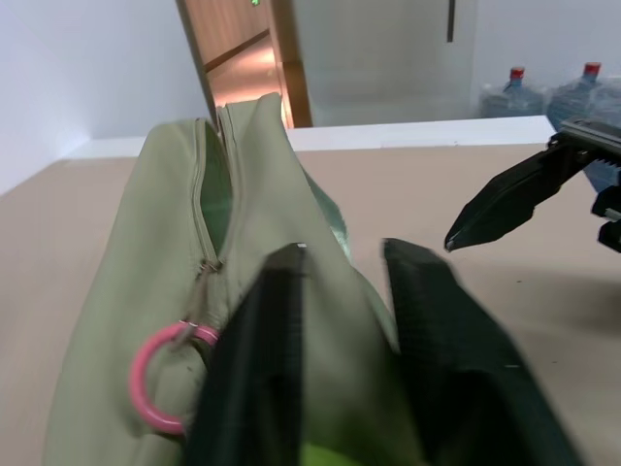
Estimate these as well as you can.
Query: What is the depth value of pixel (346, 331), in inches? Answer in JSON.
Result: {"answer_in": 3.5}
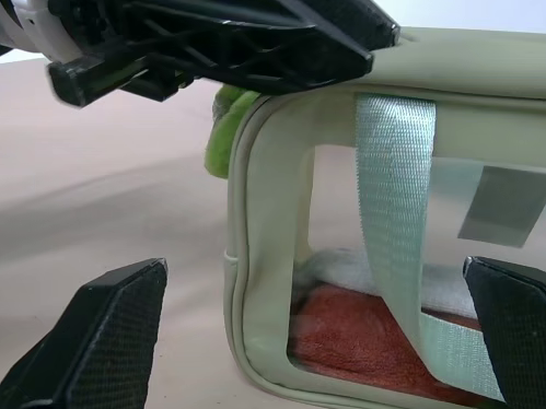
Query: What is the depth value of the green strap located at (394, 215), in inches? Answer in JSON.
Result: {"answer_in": 5.4}
